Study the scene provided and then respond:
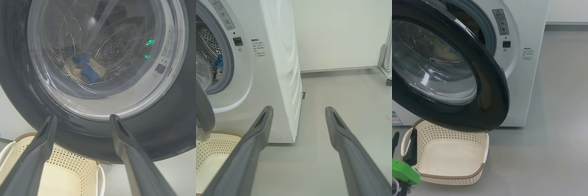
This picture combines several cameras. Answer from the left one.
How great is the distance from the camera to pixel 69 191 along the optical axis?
45.2 cm

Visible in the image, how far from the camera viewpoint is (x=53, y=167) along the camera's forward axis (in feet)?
1.570

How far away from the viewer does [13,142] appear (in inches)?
14.40

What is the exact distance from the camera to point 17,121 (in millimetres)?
365

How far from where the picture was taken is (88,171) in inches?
17.85

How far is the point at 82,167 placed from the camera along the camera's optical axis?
473 millimetres

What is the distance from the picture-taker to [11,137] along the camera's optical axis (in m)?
0.406

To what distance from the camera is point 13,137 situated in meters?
0.406

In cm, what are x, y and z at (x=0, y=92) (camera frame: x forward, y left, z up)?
(30.9, 24.2, 1.2)

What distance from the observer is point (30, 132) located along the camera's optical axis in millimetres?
403

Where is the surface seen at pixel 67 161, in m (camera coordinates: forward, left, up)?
(0.475, 0.108, -0.225)
